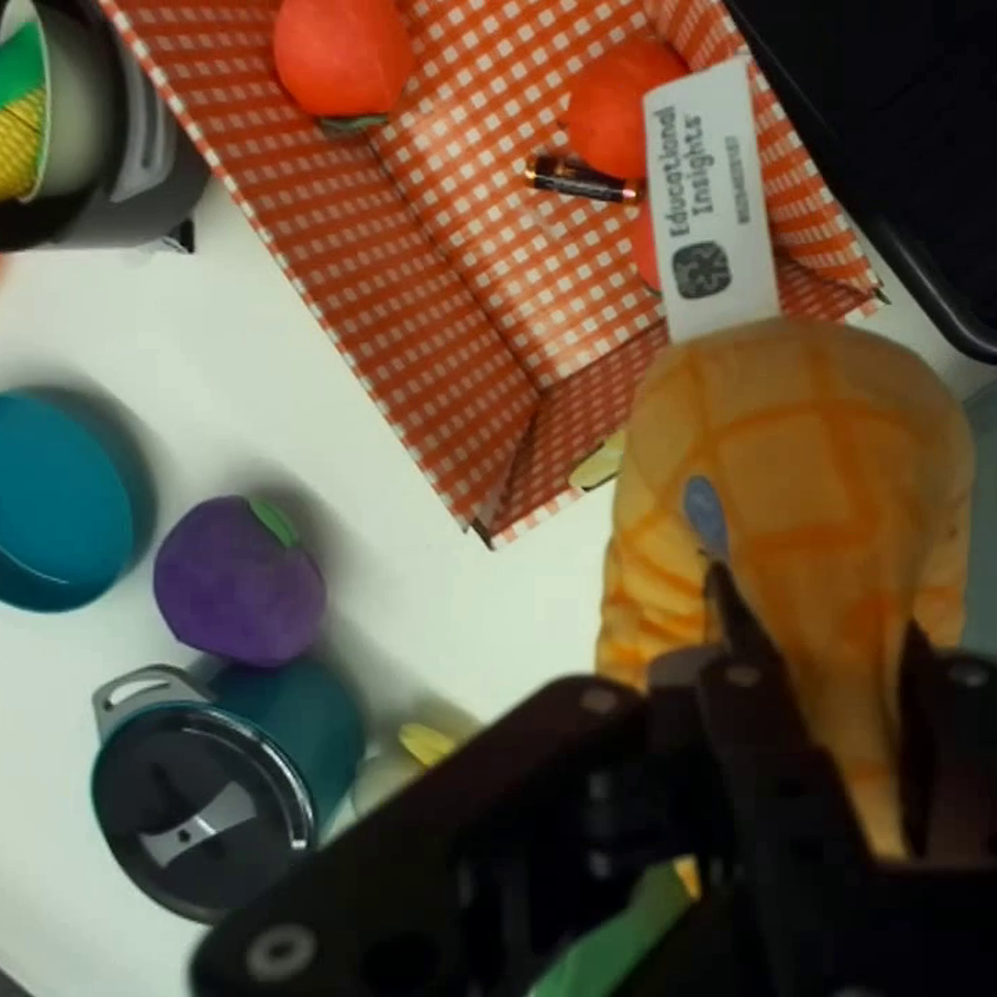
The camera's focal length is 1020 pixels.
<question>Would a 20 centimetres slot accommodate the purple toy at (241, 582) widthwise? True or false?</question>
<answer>True.</answer>
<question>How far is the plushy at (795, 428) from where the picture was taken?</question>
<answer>16.4 centimetres.</answer>
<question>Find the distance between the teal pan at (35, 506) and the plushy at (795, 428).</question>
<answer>48.5 centimetres.</answer>
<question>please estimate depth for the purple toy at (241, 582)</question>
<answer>46.5 centimetres.</answer>
